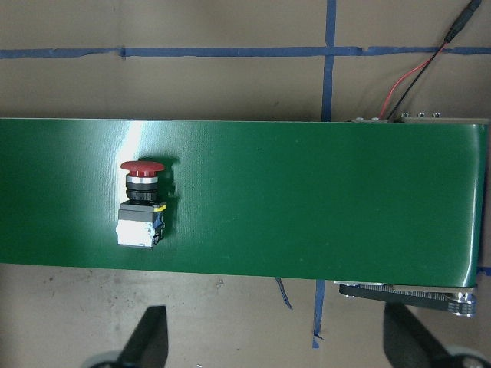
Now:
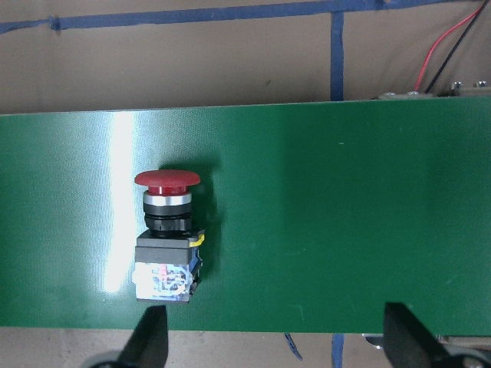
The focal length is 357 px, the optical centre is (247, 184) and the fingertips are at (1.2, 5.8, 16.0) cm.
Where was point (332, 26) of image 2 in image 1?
[325, 65]
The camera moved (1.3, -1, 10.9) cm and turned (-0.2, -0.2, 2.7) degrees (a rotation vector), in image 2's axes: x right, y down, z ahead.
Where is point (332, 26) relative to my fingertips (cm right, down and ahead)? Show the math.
Match in image 1: (325, 65)
Lens distortion: small
Corrected for the turn = (325, 65) rotated by (0.2, 0.2, -2.7) degrees = (321, 60)
Parallax in y = 60 - 26 = 34 px
Pixels from centre = 60 - 184 = -124 px
Depth = (focal length · move down - pixels from centre · move ahead) / parallax = (357 · (-1) - (-124) · 10.9) / 34 = (-357 - (-1351.6)) / 34 = 994.6 / 34 = 29.3 cm
Right of the camera = (x - centre x) · depth / focal length = (332 - 247) · 29.3 / 357 = 7.0 cm
Down from the camera = (y - centre y) · depth / focal length = (26 - 184) · 29.3 / 357 = -13.0 cm
From the fingertips = (right, down, depth) - fingertips = (7.0, -13.0, 29.3) - (1.2, 5.8, 16.0) = (5.8, -18.8, 13.3) cm
Would closing now pinch that exact spot? no
